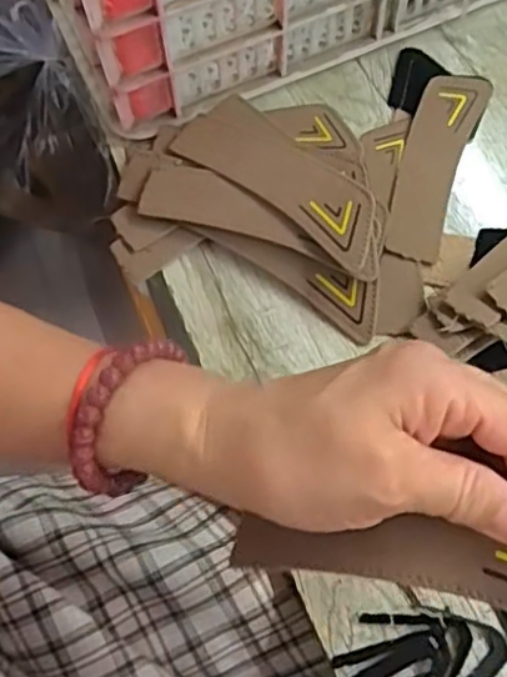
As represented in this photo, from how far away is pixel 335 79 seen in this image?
0.525 meters

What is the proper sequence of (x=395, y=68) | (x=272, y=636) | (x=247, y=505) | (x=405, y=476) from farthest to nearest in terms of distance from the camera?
(x=395, y=68), (x=272, y=636), (x=247, y=505), (x=405, y=476)

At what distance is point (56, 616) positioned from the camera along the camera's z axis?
0.405 meters

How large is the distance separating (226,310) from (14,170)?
56.3 centimetres

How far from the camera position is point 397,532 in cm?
27.9

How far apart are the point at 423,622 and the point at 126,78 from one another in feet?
1.125

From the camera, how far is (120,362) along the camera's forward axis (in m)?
0.279

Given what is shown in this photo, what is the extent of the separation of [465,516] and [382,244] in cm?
23.2

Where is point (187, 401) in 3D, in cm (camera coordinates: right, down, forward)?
(-2.2, 2.0, 27.0)

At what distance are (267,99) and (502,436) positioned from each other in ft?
1.122

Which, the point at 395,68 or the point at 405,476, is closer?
the point at 405,476

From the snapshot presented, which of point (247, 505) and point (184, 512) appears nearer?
point (247, 505)

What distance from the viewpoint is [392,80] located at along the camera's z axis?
1.717 feet

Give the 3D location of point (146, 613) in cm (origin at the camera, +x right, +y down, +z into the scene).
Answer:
(-5.2, 13.4, 42.2)

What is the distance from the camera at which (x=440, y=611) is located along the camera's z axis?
15.51 inches

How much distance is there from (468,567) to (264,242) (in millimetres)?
236

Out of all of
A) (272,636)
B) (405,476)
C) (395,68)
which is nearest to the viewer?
(405,476)

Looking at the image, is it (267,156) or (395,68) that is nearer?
(267,156)

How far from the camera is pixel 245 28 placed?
1.473ft

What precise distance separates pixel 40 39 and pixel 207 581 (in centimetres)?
75.3

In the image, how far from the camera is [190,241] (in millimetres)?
469

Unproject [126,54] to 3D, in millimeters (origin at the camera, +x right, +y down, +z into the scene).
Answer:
(-77, -170, 428)

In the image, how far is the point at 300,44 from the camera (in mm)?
518
